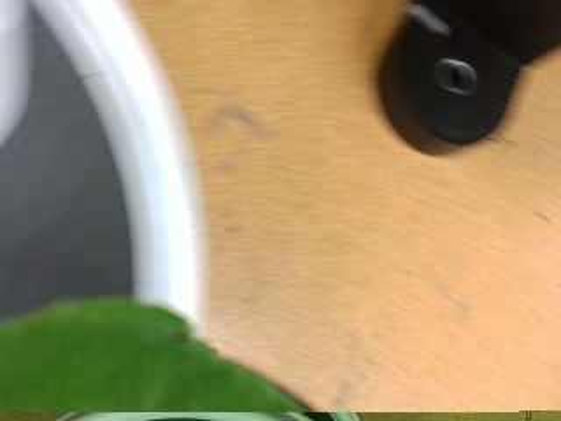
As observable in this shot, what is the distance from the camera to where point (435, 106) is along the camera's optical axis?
41.1cm

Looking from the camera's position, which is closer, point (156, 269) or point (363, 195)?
point (156, 269)

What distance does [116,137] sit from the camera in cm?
16.7

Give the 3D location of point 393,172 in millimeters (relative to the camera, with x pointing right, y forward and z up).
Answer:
(82, 422, 29)

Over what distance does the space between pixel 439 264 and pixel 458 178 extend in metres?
0.08

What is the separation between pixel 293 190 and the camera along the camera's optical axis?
386mm

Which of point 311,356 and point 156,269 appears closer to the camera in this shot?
point 156,269

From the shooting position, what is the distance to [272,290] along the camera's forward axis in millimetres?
366

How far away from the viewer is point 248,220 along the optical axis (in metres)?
0.37

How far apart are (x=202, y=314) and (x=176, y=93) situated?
149 millimetres

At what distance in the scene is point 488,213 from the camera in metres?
0.45

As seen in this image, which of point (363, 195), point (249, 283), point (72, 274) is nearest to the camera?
point (72, 274)

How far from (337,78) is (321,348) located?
20.4 cm

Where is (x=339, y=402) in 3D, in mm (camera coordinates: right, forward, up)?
(34, 370, -132)

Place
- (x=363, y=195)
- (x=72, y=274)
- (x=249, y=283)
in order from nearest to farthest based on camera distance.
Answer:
(x=72, y=274) < (x=249, y=283) < (x=363, y=195)

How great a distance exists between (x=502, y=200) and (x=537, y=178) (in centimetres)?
4.8

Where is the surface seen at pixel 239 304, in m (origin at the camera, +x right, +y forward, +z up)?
(-0.033, 0.356, -0.063)

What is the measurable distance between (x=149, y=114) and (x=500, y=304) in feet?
1.19

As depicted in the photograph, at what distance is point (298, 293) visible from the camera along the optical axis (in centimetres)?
37.3

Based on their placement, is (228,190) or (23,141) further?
(228,190)

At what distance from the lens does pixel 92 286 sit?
6.28 inches

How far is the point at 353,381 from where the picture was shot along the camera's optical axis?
1.237 feet

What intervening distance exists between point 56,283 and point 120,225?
24mm
